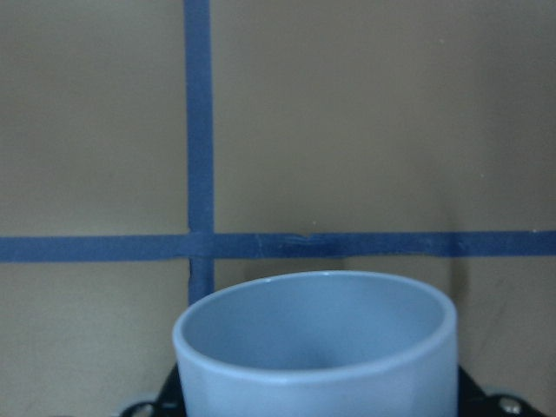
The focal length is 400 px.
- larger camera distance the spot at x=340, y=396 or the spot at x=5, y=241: the spot at x=5, y=241
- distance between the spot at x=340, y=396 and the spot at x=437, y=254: 8.6 cm
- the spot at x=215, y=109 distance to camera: 15.6 cm
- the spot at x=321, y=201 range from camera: 15.7 cm
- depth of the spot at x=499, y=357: 15.9 cm
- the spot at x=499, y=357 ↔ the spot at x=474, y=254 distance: 4.3 cm
